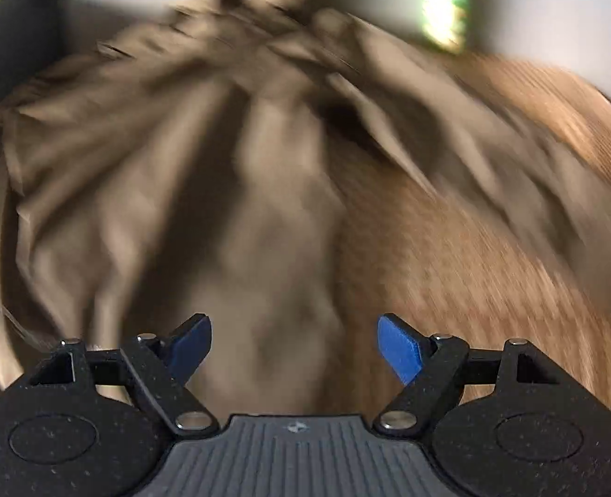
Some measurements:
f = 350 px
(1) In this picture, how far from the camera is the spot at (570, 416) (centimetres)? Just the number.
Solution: 5.0
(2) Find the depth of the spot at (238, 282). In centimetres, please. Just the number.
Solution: 25.5
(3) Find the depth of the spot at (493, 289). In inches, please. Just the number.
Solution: 10.1
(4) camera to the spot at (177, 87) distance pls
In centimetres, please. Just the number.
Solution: 36.9
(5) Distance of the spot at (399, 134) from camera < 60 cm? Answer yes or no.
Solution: yes
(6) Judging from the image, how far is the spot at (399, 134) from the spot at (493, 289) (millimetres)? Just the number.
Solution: 164
